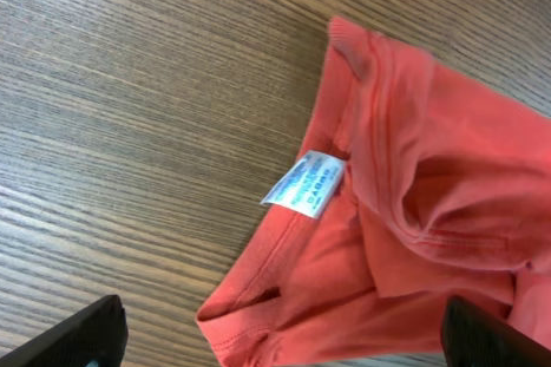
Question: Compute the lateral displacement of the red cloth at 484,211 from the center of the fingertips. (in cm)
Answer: I'd say 10.2 cm to the right.

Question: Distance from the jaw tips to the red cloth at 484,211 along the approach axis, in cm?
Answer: 9.8 cm more.

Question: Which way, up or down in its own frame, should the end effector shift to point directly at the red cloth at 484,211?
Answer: Go down.

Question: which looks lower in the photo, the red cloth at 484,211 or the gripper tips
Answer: The gripper tips are lower in the photo.

